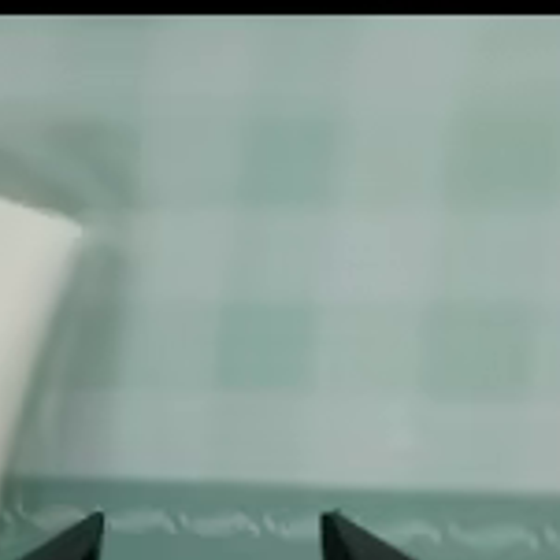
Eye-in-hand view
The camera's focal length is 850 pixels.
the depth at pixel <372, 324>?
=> 33 centimetres
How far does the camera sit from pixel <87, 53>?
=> 36 centimetres
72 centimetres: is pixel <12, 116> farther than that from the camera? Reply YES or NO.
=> NO
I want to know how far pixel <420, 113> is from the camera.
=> 34 centimetres
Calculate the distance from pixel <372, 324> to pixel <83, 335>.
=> 12 centimetres
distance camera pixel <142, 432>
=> 34 centimetres
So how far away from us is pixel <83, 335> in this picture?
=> 35 centimetres
